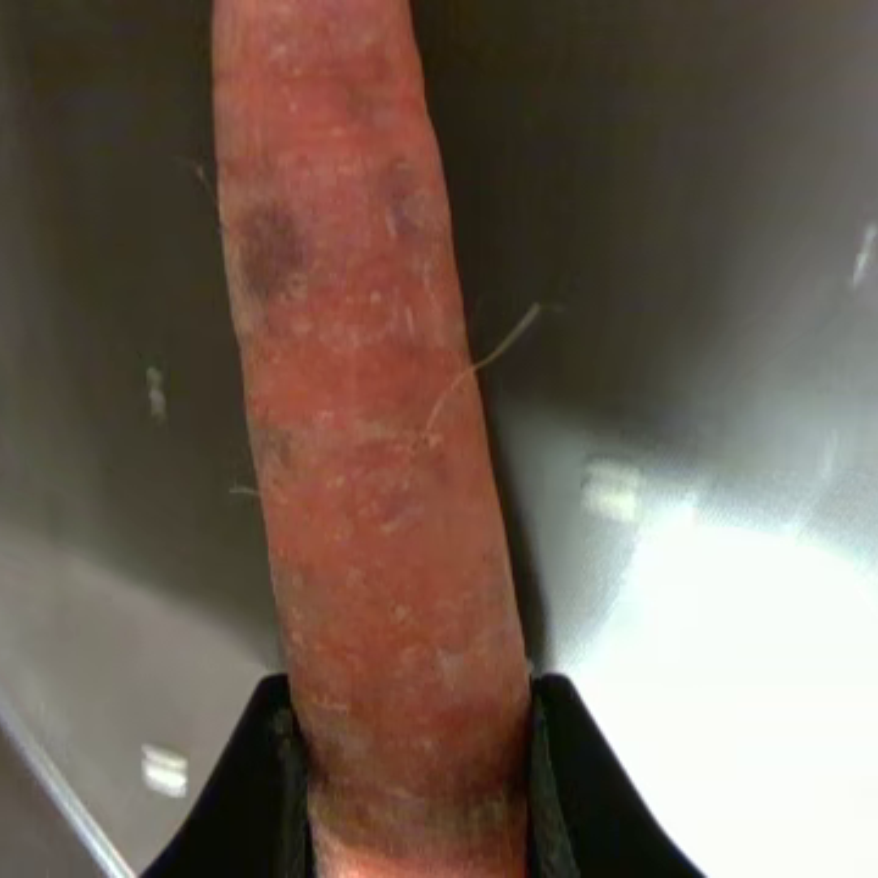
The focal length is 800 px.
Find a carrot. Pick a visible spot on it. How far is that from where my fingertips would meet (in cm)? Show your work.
Where the fingertips would meet: pixel (422, 720), depth ≈ 9.5 cm
Carrot: pixel (335, 215), depth ≈ 6.7 cm
Ahead = object depth - fingertip depth = 6.7 - 9.5 = -2.8 cm
Right of the fingertips ≈ -0.7 cm
Down from the fingertips ≈ -5.3 cm
Straight-line distance = √(ahead² + right² + down²) = √((-2.8)² + (-0.7)² + (-5.3)²) = 6.0 cm
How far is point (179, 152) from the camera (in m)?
0.073
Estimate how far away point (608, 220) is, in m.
0.075
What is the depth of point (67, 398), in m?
0.089
